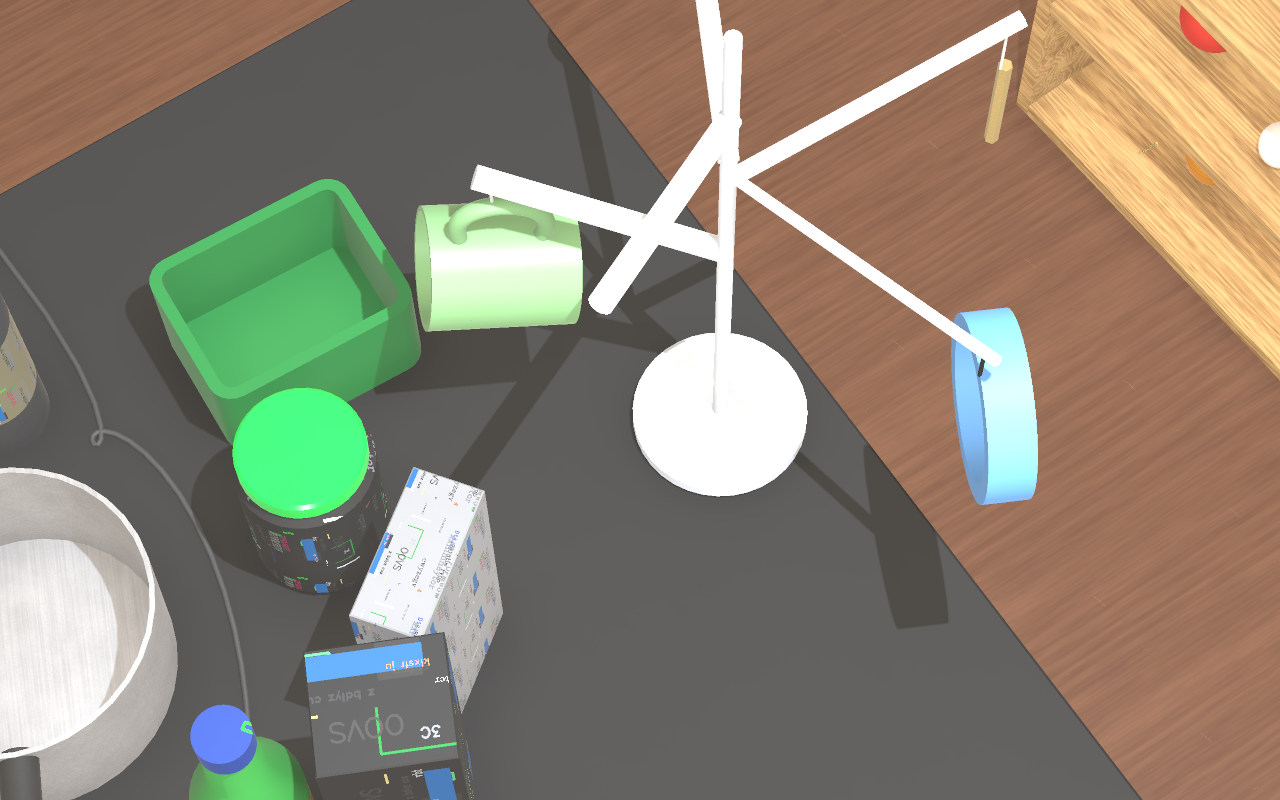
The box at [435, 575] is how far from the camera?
1.47 meters from the camera.
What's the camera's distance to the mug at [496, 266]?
1.54 meters from the camera.
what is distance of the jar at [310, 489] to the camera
1.56 meters, roughly.
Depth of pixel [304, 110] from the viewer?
1.80 meters from the camera.
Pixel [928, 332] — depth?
Maybe 2.77 meters.
